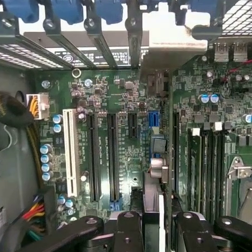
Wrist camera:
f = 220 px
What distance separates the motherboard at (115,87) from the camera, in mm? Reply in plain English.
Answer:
The z-distance from the camera to the motherboard at (115,87) is 221 mm.
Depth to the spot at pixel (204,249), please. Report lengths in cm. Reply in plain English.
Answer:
The range from the camera to the spot at pixel (204,249) is 7.4 cm.
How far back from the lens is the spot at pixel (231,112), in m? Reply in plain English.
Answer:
The spot at pixel (231,112) sits 0.217 m from the camera.
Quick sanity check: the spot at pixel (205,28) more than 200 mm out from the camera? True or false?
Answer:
false
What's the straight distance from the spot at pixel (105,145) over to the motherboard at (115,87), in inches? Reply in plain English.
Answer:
As the crow flies, the spot at pixel (105,145) to the motherboard at (115,87) is 2.3 in.
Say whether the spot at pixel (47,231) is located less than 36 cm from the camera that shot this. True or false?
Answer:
true
